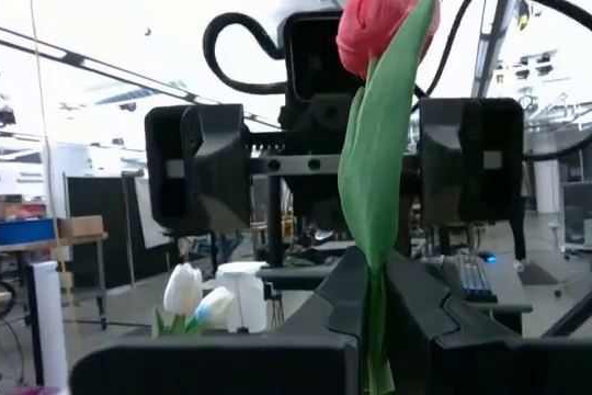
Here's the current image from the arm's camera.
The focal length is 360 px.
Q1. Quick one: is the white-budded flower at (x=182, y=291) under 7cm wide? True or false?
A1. true

